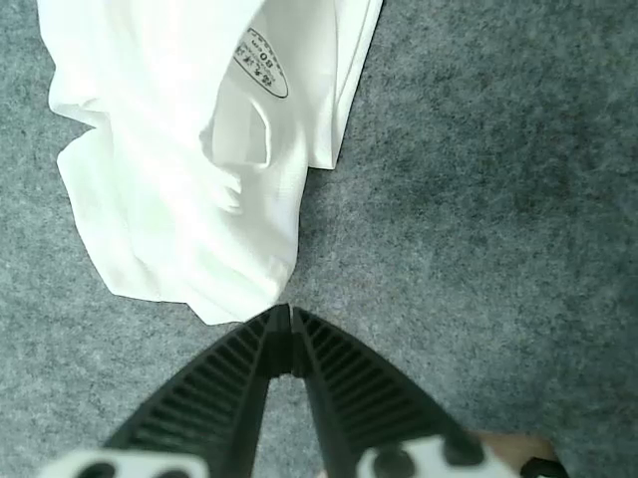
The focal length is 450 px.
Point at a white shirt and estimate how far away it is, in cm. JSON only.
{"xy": [178, 160], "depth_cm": 14.6}
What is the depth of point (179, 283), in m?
0.19
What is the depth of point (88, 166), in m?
0.16
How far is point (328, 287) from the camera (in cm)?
20.7
